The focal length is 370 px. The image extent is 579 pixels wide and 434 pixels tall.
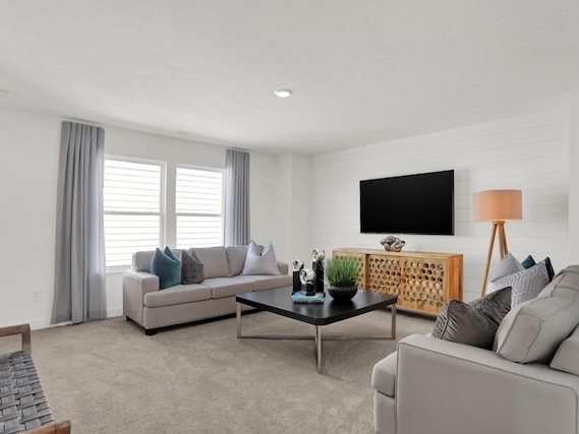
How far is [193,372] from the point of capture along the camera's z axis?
291 cm

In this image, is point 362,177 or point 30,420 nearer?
point 30,420

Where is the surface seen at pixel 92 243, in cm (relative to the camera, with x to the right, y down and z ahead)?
(-234, 31, 445)

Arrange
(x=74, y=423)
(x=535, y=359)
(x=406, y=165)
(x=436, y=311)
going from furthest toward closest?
(x=406, y=165)
(x=436, y=311)
(x=74, y=423)
(x=535, y=359)

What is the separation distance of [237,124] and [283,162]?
6.50ft

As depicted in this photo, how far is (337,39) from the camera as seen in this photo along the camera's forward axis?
2454 millimetres

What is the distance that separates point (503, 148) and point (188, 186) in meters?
4.15

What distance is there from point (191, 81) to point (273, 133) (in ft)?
6.31

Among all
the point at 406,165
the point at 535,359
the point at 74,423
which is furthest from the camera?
the point at 406,165

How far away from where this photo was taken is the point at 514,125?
13.7 feet

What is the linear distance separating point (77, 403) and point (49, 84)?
2670 millimetres

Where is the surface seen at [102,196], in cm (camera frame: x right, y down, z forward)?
(-228, -25, 457)

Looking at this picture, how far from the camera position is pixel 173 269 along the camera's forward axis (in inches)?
170

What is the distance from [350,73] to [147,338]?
3.17 meters

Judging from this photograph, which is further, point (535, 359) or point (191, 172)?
point (191, 172)

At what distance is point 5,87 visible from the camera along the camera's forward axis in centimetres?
345

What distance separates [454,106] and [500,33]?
151 cm

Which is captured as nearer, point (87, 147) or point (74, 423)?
point (74, 423)

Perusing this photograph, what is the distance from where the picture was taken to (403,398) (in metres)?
1.72

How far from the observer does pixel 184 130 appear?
4.88 m

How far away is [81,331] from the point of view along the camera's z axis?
401 cm

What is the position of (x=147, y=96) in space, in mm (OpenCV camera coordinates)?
(-1356, -1153, 3564)

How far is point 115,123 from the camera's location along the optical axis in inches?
180
